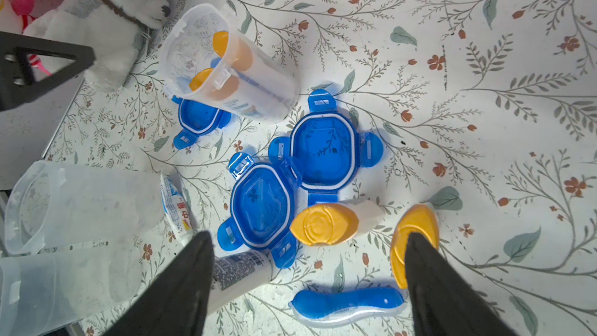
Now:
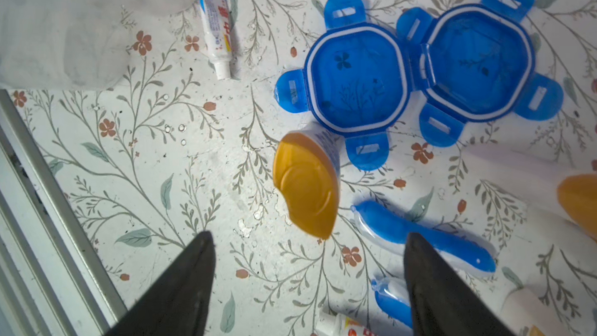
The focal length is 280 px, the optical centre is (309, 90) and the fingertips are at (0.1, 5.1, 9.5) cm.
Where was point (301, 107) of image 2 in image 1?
[239, 243]
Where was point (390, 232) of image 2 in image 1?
[317, 310]
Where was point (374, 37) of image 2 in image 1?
[261, 169]
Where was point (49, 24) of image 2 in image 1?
[99, 270]
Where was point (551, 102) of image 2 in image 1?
[377, 147]
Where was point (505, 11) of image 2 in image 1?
[324, 108]
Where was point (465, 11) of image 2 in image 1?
[303, 122]
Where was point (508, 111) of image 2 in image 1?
[355, 169]
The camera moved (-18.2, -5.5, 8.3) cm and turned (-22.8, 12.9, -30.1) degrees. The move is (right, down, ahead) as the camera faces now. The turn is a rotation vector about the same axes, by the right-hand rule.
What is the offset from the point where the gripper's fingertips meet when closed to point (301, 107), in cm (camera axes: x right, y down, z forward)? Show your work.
In image 1: (239, 243)
Lens distortion: small
Corrected for the turn = (239, 243) rotated by (22.8, -12.9, 30.1) degrees = (138, 61)
Disparity in x = 138 - 301 = -163 px
Pixels from centre = 138 - 309 = -171 px
Depth = (focal length × move right - pixels from centre × move ahead) / disparity = (280 × (-18.2) - (-171) × 8.3) / (-163) = (-5096 - (-1419.3)) / (-163) = -3676.7 / (-163) = 22.6 cm
Right of the camera = (x - centre x) × depth / focal length = (301 - 309) × 22.6 / 280 = -0.6 cm
Down from the camera = (y - centre y) × depth / focal length = (107 - 90) × 22.6 / 280 = 1.4 cm
Offset = (right, down, depth) - fingertips = (-0.6, 1.4, 22.6) - (0.1, 5.1, 9.5) = (-0.7, -3.7, 13.1) cm
Would closing now pinch that exact spot? no
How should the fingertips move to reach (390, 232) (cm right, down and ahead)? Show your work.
In image 1: (317, 310)
Lens distortion: small
Corrected for the turn = (317, 310) rotated by (22.8, -12.9, 30.1) degrees = (188, 141)
Disparity in x = 188 - 390 = -202 px
Pixels from centre = 188 - 309 = -121 px
Depth = (focal length × move right - pixels from centre × move ahead) / disparity = (280 × (-18.2) - (-121) × 8.3) / (-202) = (-5096 - (-1004.3)) / (-202) = -4091.7 / (-202) = 20.3 cm
Right of the camera ≈ 5.9 cm
Down from the camera ≈ 9.6 cm
Offset = (right, down, depth) - fingertips = (5.9, 9.6, 20.3) - (0.1, 5.1, 9.5) = (5.8, 4.5, 10.8) cm
Would closing now pinch that exact spot? no
